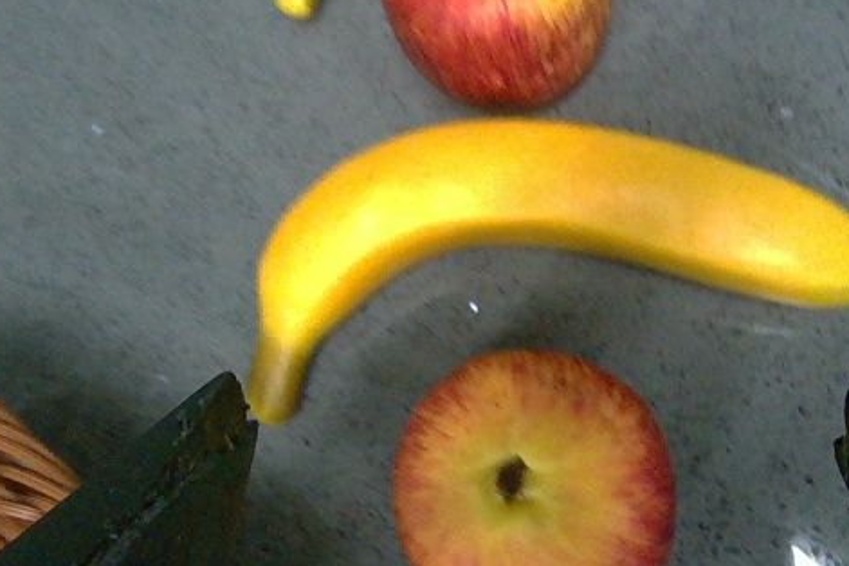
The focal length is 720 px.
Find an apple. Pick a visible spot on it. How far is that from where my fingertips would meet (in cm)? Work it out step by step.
Where the fingertips would meet: pixel (528, 384), depth ~ 10.2 cm
Apple: pixel (532, 491), depth ~ 15.5 cm
Forward = object depth - fingertip depth = 15.5 - 10.2 = 5.3 cm
Right of the fingertips ~ 0.6 cm
Down from the fingertips ~ 3.5 cm
Straight-line distance = sqrt(forward**2 + right**2 + down**2) = sqrt(5.3**2 + 0.6**2 + 3.5**2) = 6.4 cm
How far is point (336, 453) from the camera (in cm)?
22.7
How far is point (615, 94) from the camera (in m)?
0.251
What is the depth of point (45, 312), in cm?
26.4
